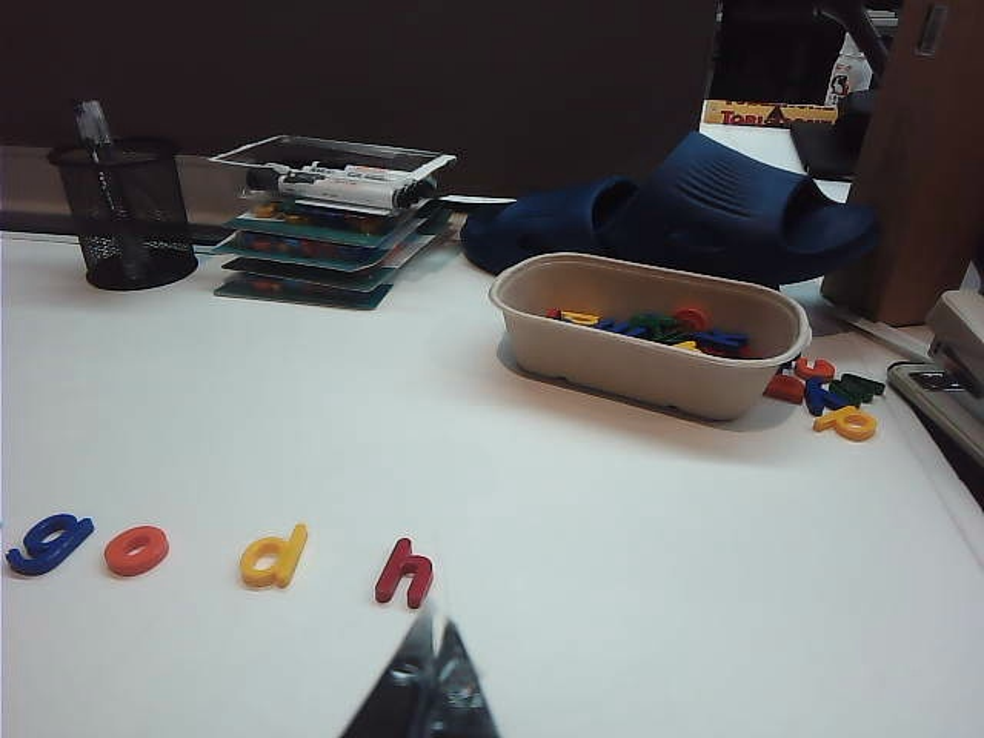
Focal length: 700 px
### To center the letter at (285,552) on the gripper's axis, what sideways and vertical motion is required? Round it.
left: 3 in; down: 6 in

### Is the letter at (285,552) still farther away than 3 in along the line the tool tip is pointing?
yep

